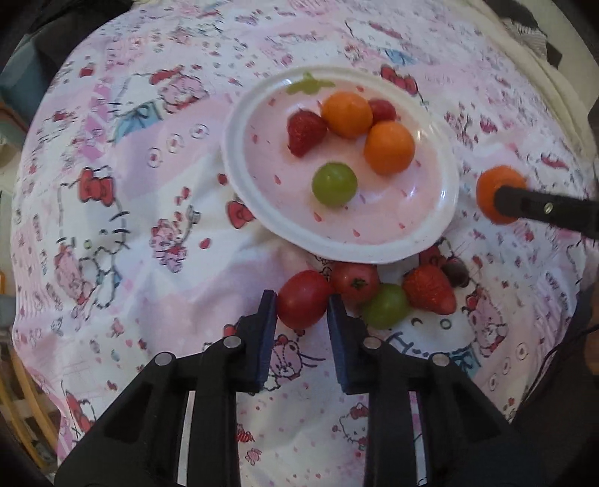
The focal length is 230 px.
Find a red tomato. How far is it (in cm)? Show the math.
Location: (302, 300)
Edge pixels: (282, 321), (325, 278)
Apparent size = sqrt((325 - 282)^2 + (321 - 278)^2) = 61 px
True size: about 3.3 cm
Distance = focal length * true size / apparent size = 230 * 3.3 / 61 = 12.4 cm
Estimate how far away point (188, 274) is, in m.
0.134
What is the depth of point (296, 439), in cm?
11.2
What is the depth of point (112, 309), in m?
0.111
